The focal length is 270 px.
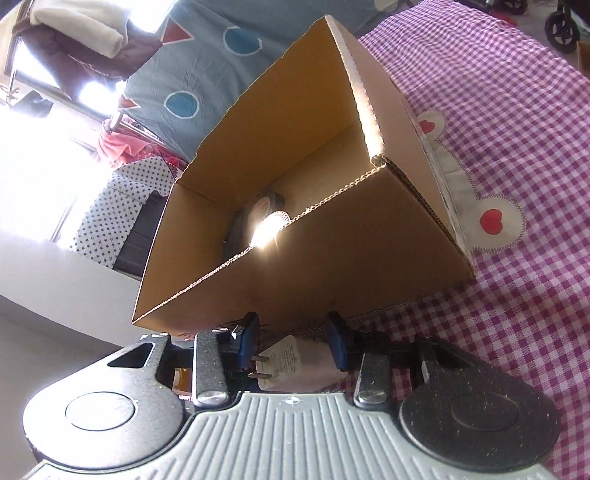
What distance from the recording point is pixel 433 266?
114mm

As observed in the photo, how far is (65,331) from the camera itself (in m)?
0.726

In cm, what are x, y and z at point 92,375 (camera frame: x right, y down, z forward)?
(-5.4, 3.3, 5.3)

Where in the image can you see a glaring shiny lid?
(273,229)

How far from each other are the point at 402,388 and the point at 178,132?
70.14 inches

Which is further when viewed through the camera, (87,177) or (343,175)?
(87,177)

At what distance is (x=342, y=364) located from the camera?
0.297 ft

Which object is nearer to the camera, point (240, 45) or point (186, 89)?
point (240, 45)

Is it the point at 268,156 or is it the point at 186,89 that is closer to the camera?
the point at 268,156

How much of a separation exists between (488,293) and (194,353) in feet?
0.460

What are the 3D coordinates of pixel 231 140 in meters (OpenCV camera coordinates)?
(-0.072, -0.129, 0.295)

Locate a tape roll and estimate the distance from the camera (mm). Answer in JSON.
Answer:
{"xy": [266, 204], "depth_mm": 313}

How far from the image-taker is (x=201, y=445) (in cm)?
4.2

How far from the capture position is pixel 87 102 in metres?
1.417

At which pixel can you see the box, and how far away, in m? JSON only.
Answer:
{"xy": [331, 258], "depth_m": 0.110}

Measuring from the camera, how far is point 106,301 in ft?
2.679

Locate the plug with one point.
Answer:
(291, 365)

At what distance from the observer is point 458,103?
6.73 inches

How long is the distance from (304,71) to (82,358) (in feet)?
5.198

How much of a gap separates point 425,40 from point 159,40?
4.280 feet

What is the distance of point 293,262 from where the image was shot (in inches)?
4.43
